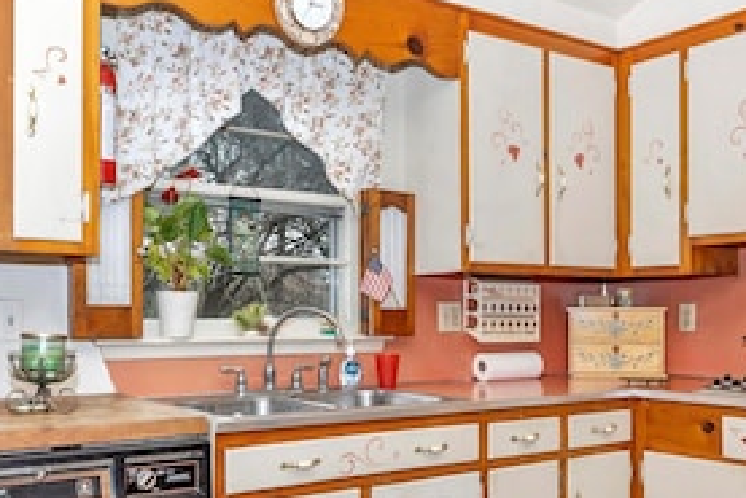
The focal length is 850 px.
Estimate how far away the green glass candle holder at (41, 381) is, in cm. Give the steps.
Edge pixels: (7, 395), (77, 395)
Actual size ≈ 17.7 cm
Size in the image = 77 − 7 = 70 px
Depth = focal length × actual size ÷ size in the image = 850 × 17.7 ÷ 70 = 214.9 cm
